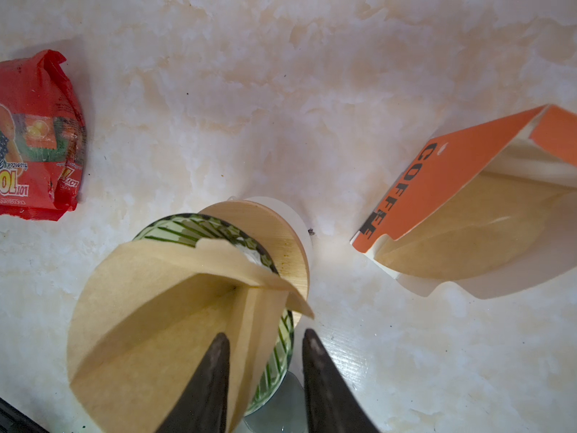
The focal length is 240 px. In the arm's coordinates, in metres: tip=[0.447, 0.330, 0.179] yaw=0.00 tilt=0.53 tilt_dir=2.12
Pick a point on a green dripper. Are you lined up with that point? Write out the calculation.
Green dripper: pixel (186, 228)
Going straight down, the gripper lands at: (261, 344)
Gap right in the image ≈ -0.039 m
Gap up in the image ≈ 0.039 m
Image right, in the arm's axes = (cos(yaw), sin(yaw)) = (cos(0.00), sin(0.00)) = (1.000, 0.000)
Image up, in the arm's axes = (-sin(yaw), cos(yaw)) = (0.000, 1.000)
Move = gap right · image right + gap up · image up = -0.039 · (1.000, 0.000) + 0.039 · (0.000, 1.000) = (-0.039, 0.039) m
Goal = tip + move = (0.447, 0.330) + (-0.039, 0.039) = (0.408, 0.369) m
Length of the move = √((-0.039)² + 0.039²) = 0.055 m
Lined up (within 0.02 m)? 0.055 ≥ 0.02, so no
